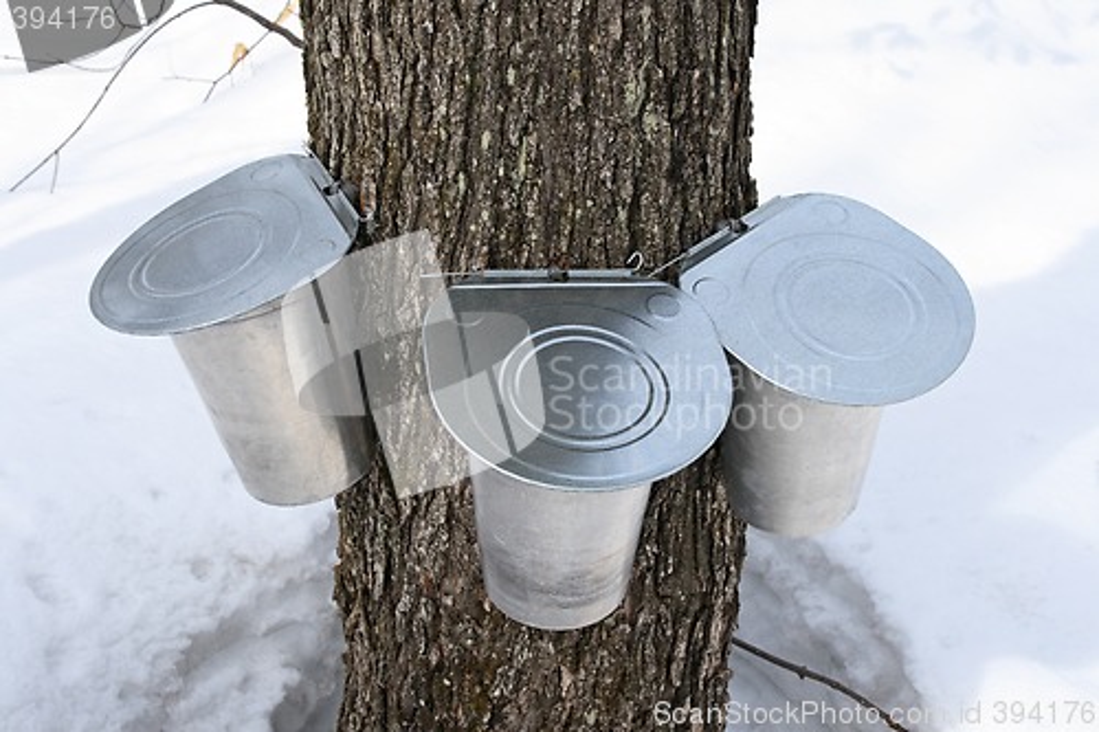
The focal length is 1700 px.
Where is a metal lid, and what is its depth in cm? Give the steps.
Location: (576, 376)
Endpoints: (425, 352), (730, 401)
Size in pixels = sqrt((730 - 425)^2 + (401 - 352)^2) = 309 px
True size ≈ 29.0 cm
Distance from the camera = focal length * true size / size in pixels = 1700 * 29.0 / 309 = 159.5 cm
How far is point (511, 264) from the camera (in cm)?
172.5
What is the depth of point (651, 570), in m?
1.87
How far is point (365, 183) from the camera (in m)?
1.76
